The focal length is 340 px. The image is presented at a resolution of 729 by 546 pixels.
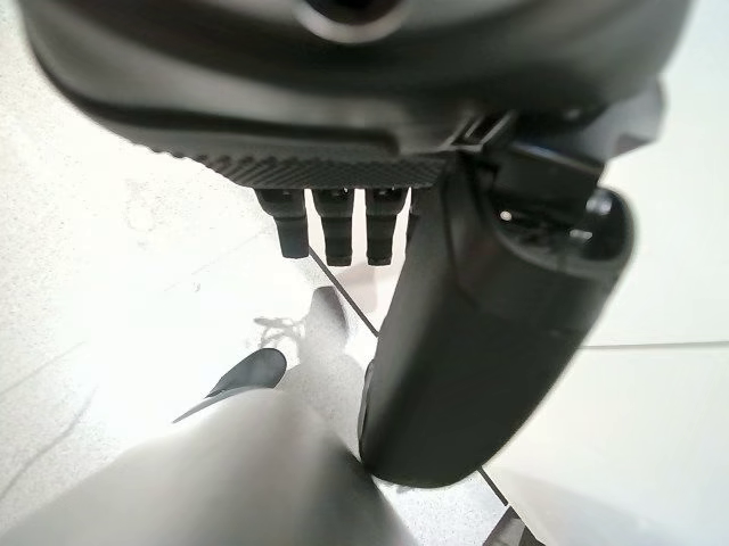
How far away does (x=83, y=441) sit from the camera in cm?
53.1

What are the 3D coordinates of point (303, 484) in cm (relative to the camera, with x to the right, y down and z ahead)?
(-2.3, 6.2, 11.0)

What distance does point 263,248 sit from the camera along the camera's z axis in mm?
627

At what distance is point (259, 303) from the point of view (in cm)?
61.3

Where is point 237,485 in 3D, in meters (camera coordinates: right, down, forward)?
(-0.045, 0.064, 0.114)

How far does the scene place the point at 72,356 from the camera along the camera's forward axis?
537 mm

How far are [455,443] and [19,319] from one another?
0.72 meters

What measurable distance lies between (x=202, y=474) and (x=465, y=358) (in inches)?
4.46

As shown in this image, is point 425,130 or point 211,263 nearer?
point 425,130

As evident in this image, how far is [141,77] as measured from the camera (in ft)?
0.16

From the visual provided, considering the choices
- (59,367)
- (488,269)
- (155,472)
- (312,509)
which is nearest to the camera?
(488,269)

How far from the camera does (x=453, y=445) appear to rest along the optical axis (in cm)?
7.7

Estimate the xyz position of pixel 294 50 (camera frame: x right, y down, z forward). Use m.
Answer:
(-0.011, -0.031, 0.045)

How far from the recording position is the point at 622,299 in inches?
8.00

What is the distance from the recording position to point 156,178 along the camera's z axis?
0.59 metres

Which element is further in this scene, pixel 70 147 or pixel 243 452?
pixel 70 147

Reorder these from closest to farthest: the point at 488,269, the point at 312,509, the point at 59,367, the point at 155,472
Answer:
the point at 488,269 < the point at 312,509 < the point at 155,472 < the point at 59,367

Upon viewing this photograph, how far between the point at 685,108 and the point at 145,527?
0.26 m

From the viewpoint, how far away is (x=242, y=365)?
19.24 inches

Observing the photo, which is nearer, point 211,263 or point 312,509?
point 312,509

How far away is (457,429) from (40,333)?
701 millimetres

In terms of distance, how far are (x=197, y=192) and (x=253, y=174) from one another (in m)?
0.62

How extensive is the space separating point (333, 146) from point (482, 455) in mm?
72
